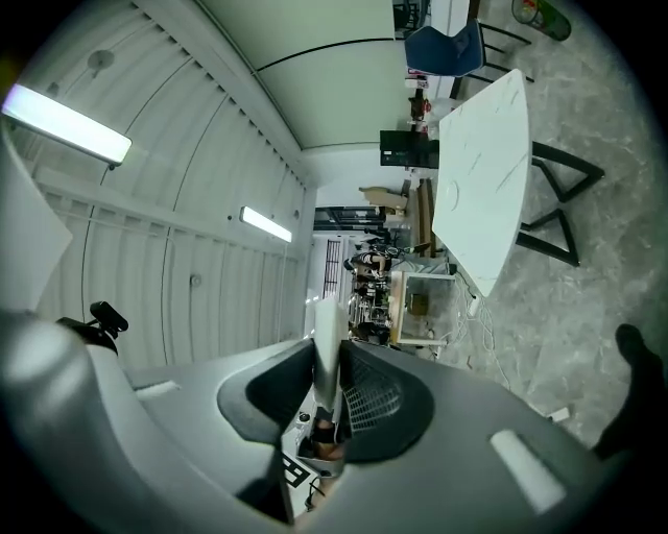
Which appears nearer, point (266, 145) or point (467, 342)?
point (467, 342)

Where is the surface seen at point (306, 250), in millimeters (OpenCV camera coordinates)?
(-660, -387, 4083)

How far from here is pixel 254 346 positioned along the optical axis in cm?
252.8

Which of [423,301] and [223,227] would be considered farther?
[423,301]

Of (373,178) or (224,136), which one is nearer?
(224,136)

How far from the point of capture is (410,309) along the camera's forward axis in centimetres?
317.7

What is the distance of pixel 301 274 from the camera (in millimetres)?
4020

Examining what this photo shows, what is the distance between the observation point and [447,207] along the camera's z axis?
0.777m

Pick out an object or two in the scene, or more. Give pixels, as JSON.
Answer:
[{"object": "plate", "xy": [325, 338]}, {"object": "table", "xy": [481, 158]}]

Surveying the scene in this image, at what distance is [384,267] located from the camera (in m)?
2.376

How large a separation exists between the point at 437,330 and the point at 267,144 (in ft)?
14.854

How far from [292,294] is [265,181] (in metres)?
2.654

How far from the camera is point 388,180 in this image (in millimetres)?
3606

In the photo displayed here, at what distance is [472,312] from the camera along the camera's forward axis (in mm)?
1418

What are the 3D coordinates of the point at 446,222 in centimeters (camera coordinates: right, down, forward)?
(68.4, -25.7, 80.4)

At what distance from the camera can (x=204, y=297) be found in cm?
160.7

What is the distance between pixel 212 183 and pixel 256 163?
993mm

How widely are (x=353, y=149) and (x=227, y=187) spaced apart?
8.024ft
